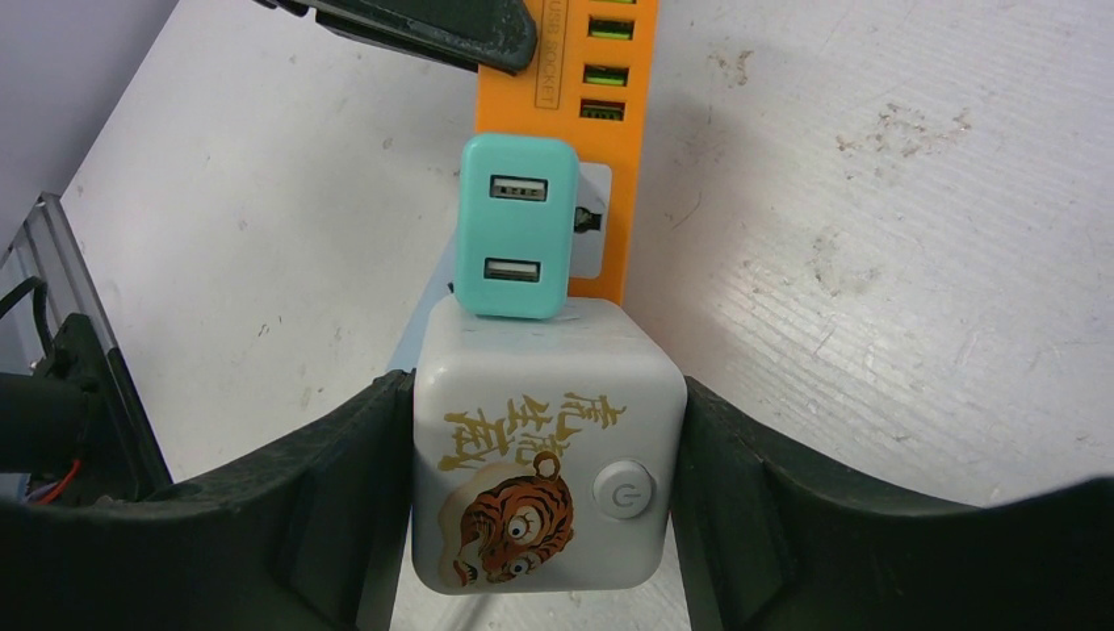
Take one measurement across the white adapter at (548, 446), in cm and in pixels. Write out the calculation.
True size: about 5.3 cm
Edges: (414, 444), (676, 449)
Size in the image = sqrt((676 - 414)^2 + (449 - 444)^2) = 262 px
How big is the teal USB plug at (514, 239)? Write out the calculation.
True size: about 4.0 cm
Edges: (509, 315), (522, 137)
Size in the image = sqrt((522 - 509)^2 + (315 - 137)^2) = 178 px
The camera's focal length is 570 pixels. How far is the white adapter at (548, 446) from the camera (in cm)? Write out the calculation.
Depth = focal length * true size / size in the image = 570 * 5.3 / 262 = 11.5 cm
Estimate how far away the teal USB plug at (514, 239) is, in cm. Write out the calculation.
Depth = focal length * true size / size in the image = 570 * 4.0 / 178 = 12.8 cm
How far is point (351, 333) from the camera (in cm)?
29.4
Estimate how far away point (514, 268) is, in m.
0.129
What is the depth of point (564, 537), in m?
0.118
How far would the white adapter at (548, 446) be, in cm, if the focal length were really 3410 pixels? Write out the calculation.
Depth = focal length * true size / size in the image = 3410 * 5.3 / 262 = 69.0 cm
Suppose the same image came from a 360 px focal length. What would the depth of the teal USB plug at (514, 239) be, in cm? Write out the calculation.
Depth = focal length * true size / size in the image = 360 * 4.0 / 178 = 8.1 cm
